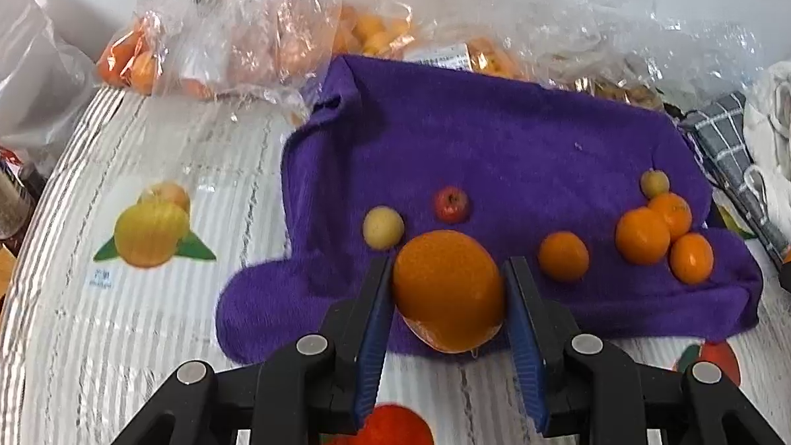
Tell me how far it is between the small red fruit @ (452,202) and the orange @ (448,291). Measure in cm. Tell me briefly. Around 14.9 centimeters.
Any idea how wide the orange @ (448,291) is (cm)? Tell me briefly. Probably around 3.0 centimeters.
In this picture, how far from the camera is the orange @ (448,291) (cm)? Answer in a sentence. It's about 10.5 centimeters away.
How far is the purple towel from me, looking through this camera (cm)? Tell me briefly. 32.7 centimeters from the camera.
